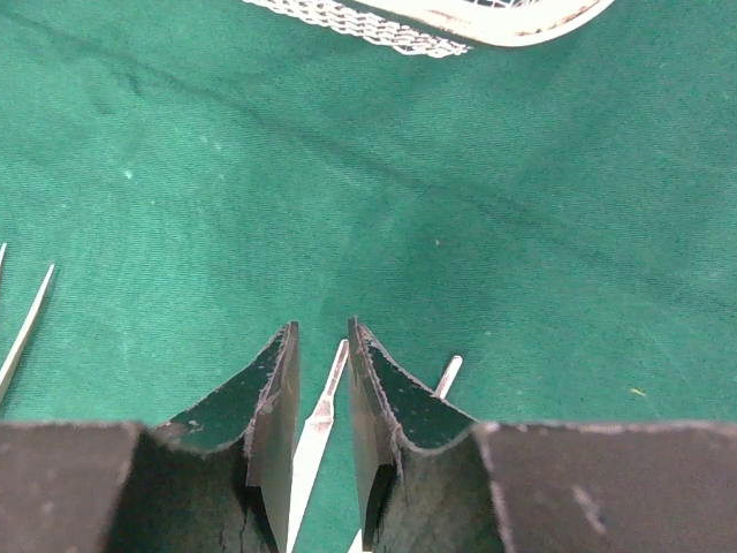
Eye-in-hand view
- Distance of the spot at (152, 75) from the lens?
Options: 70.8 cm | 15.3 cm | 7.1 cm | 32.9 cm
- 15.3 cm
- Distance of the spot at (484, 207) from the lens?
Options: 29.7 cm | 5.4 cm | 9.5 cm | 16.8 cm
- 16.8 cm
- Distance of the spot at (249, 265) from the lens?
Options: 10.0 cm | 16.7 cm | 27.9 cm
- 16.7 cm
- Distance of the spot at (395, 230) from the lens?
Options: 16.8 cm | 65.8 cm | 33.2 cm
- 16.8 cm
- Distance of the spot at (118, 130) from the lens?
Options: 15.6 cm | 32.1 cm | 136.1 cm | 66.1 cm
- 15.6 cm
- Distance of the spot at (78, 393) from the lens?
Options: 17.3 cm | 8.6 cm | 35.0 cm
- 17.3 cm
